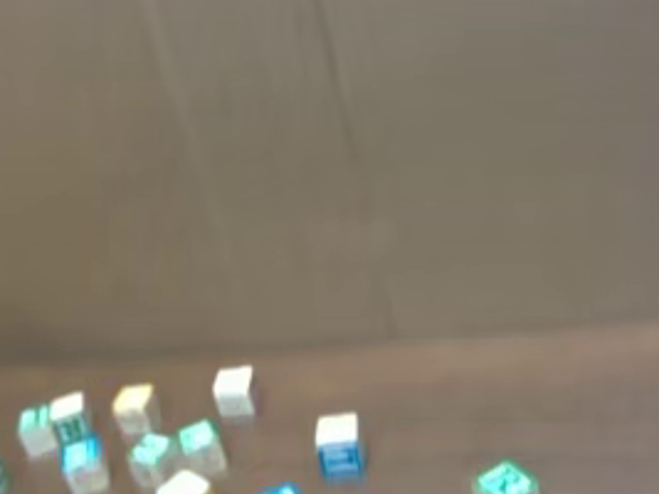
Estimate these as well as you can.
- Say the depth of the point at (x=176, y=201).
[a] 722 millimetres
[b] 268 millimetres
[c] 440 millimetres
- a
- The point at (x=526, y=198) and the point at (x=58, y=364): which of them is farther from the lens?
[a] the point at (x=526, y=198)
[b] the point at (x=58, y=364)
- b
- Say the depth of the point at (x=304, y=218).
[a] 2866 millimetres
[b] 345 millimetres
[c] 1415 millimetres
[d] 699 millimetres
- d
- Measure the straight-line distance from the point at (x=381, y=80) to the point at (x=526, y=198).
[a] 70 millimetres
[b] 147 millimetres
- b
